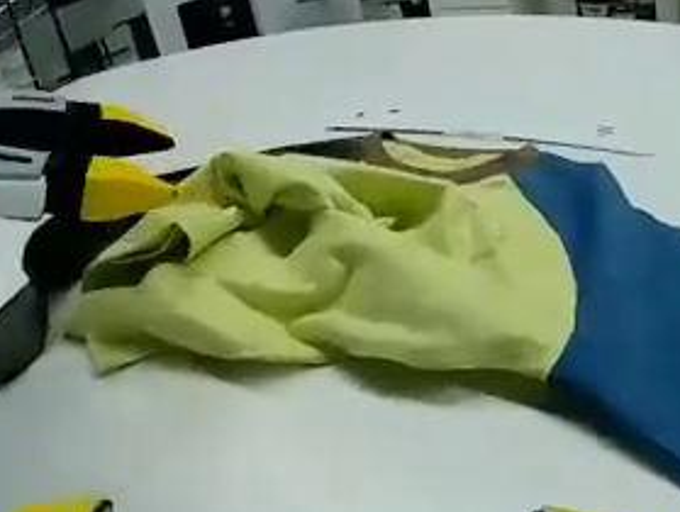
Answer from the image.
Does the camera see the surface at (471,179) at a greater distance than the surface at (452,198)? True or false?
True
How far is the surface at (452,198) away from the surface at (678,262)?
Approx. 0.129 metres
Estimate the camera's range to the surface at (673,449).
Approx. 0.146 metres
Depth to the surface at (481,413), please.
Approx. 0.186 metres
